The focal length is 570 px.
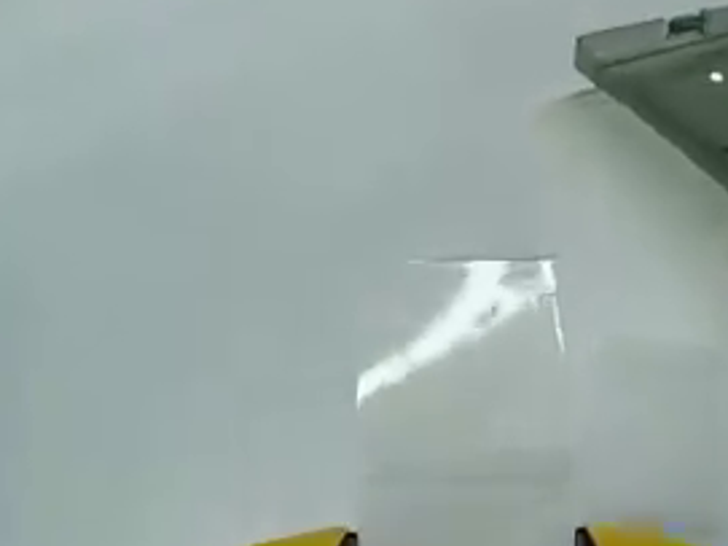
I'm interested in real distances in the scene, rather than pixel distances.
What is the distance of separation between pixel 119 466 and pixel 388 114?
6.78 inches

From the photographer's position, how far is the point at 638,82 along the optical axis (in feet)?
0.672

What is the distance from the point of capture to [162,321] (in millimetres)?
185

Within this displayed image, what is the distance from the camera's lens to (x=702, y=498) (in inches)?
5.46

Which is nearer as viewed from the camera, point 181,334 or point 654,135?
point 181,334

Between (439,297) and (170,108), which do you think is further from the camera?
(170,108)

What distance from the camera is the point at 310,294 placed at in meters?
0.187

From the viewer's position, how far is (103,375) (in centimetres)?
17.4

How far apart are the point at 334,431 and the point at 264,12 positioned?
23.6cm

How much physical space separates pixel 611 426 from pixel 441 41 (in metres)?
0.201

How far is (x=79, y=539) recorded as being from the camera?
0.472 feet

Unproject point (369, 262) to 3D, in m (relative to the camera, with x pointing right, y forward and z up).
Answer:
(0.002, 0.194, 0.004)

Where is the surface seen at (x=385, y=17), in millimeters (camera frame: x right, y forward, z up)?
(8, 282, 136)

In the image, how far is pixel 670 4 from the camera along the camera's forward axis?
0.981 feet

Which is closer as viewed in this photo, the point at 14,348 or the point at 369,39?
the point at 14,348

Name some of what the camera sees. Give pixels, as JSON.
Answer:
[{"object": "clear divider", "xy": [463, 361]}]

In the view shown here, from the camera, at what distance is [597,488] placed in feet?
0.476

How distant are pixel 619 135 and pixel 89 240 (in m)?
0.226
